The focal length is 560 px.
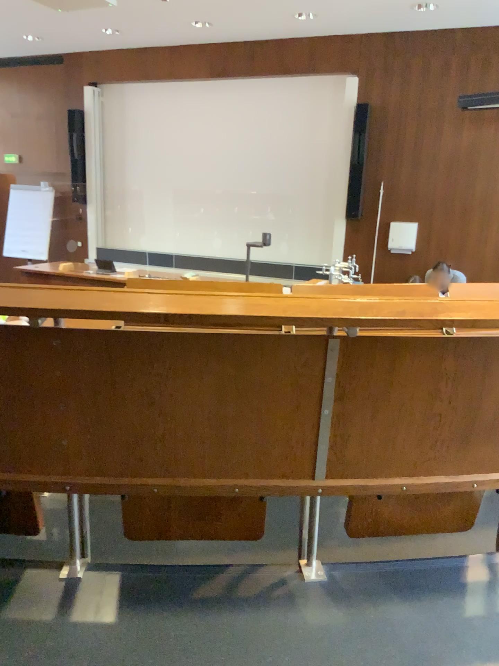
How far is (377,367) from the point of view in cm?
138

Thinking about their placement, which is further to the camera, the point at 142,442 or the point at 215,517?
the point at 215,517

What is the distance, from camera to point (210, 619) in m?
1.34

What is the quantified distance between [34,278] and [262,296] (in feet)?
1.70

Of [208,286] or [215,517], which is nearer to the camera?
[208,286]

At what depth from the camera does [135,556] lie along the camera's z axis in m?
1.75

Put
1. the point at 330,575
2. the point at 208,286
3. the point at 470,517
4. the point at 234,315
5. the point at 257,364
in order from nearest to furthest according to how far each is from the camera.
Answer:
the point at 234,315, the point at 208,286, the point at 257,364, the point at 330,575, the point at 470,517

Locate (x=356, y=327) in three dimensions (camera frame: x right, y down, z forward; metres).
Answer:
(0.24, 0.00, 1.22)

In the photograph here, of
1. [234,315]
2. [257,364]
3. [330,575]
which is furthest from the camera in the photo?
[330,575]

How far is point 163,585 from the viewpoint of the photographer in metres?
1.46

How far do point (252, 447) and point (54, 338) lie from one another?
559mm

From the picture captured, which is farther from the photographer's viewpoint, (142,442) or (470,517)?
(470,517)

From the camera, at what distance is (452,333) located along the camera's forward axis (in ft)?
4.06

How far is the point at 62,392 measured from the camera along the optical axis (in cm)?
137

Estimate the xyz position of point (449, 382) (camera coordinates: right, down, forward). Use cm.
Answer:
(52, 15, 143)

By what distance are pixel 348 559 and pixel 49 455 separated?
0.94 meters

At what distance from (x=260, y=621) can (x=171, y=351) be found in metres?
0.69

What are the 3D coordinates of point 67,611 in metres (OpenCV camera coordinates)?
(-0.44, 0.69, 1.35)

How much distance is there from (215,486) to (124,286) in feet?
1.93

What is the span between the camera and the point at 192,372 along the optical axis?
135 cm

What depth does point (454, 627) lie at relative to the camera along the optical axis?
4.45 feet

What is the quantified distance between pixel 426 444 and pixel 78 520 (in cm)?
103

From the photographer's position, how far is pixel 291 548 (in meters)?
1.95
